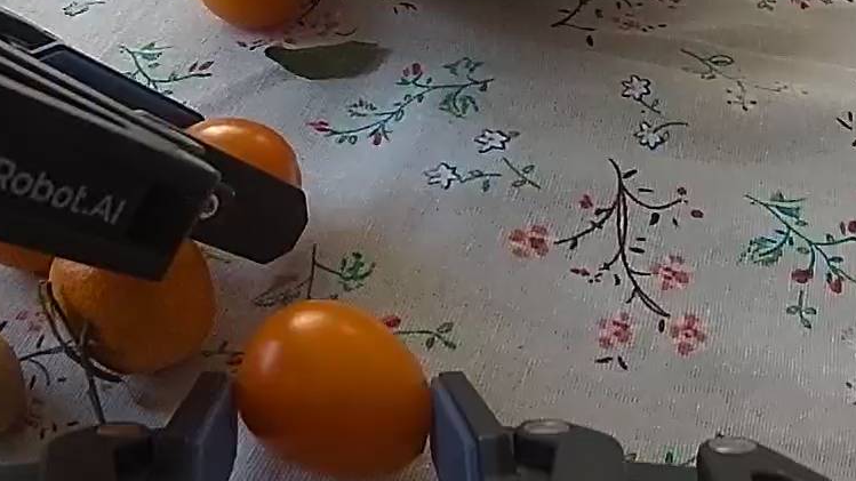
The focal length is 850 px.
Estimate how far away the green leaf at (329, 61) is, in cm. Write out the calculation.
True size: about 3.3 cm
Edge pixels: (277, 64), (383, 58)
Size in pixels = sqrt((383 - 277)^2 + (64 - 58)^2) = 106 px
Distance from the camera = focal length * true size / size in pixels = 850 * 3.3 / 106 = 26.5 cm
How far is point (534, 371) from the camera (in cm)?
18.2
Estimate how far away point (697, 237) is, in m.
0.20
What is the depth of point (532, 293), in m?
0.20
